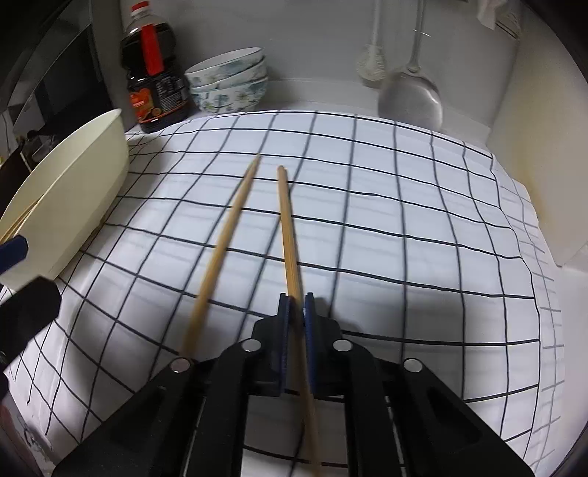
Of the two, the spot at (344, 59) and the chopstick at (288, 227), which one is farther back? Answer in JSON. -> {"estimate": "spot at (344, 59)"}
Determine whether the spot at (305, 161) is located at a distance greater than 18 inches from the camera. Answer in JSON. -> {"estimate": false}
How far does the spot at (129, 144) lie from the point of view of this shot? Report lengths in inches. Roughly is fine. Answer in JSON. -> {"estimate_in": 11}
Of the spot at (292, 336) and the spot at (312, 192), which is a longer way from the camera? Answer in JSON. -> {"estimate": "spot at (312, 192)"}
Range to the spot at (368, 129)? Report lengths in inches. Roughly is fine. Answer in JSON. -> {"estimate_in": 9}
